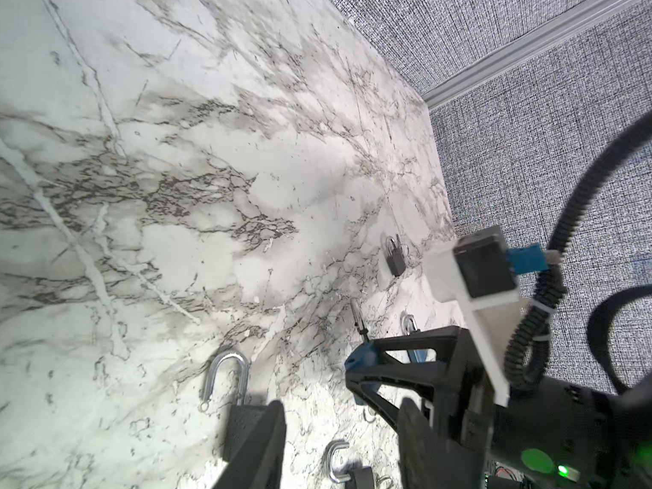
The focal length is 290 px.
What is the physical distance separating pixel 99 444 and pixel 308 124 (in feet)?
0.94

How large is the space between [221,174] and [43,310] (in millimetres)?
123

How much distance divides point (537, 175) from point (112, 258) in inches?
31.20

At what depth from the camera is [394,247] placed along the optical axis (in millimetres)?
405

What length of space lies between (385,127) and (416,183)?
121 mm

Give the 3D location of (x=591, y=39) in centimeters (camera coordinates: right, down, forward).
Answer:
(55.9, -40.4, 58.2)

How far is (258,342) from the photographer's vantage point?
210 millimetres

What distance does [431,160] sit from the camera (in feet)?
2.15

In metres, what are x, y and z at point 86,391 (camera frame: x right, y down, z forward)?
(-0.110, 0.063, 0.136)

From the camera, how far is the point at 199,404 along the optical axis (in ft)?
0.56

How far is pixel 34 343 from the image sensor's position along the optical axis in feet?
0.42

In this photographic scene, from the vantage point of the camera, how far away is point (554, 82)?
0.62 meters

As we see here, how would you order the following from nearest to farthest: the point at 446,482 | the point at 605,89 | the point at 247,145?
the point at 446,482 < the point at 247,145 < the point at 605,89

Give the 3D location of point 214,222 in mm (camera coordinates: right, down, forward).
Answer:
(-77, -14, 204)

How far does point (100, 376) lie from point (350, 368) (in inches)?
6.20

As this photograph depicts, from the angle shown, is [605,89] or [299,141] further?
[605,89]

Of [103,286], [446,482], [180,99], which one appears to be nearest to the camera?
[446,482]

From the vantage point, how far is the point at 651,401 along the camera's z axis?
11.3 centimetres

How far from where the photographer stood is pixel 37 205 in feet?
0.46

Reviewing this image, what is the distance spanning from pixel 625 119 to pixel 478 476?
752 mm

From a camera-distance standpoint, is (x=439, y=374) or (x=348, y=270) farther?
(x=348, y=270)

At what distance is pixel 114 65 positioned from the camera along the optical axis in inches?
6.99

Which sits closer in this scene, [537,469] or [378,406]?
[537,469]
